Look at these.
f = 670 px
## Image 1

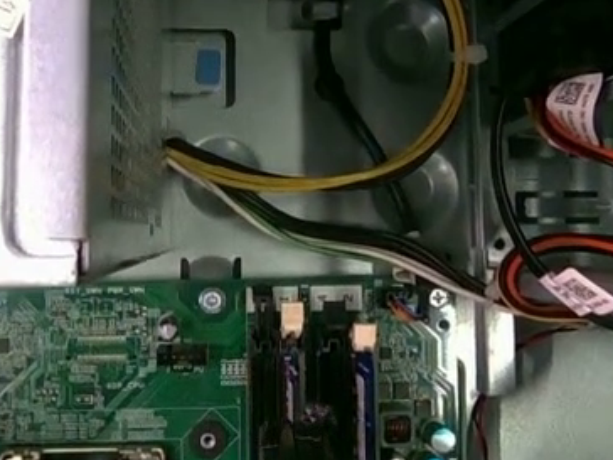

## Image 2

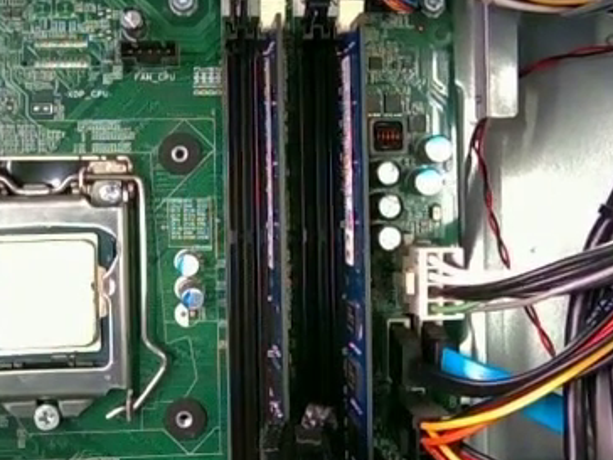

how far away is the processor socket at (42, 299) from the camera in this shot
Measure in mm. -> 178 mm
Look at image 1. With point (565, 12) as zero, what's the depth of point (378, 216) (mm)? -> 42 mm
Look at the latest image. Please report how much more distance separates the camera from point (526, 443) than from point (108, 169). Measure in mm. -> 38 mm
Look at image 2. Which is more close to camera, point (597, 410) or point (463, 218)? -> Point (597, 410)
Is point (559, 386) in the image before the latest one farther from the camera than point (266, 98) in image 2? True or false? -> True
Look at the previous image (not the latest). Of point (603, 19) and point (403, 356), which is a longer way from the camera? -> Point (403, 356)
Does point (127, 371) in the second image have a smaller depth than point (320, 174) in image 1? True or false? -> True
